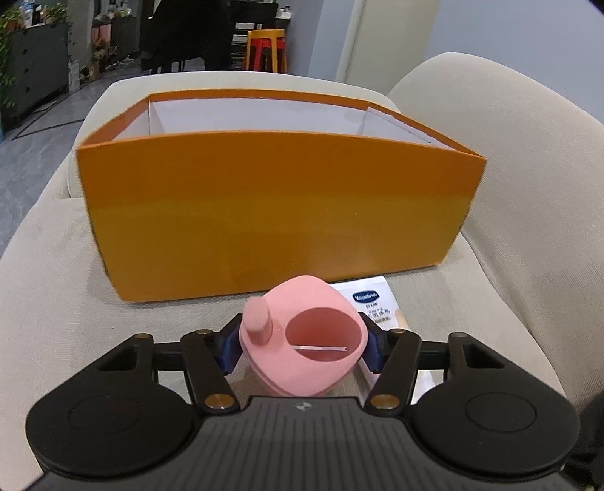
- Of the two, the surface at (113, 62) and the surface at (498, 230), which is closest to the camera?
- The surface at (498, 230)
- Give the depth of the surface at (317, 100) relative to the camera. Spell it out.
- Thirty centimetres
- what is distance of the surface at (172, 316) to the camera
Spell it out.
- Eighteen centimetres
- Measure the straight-line distance from the surface at (498, 230) to the surface at (317, 100). Spell it out.
- Twenty-nine centimetres
- Tell me the distance from the viewpoint to the surface at (258, 85). Spell it out.
- Forty centimetres
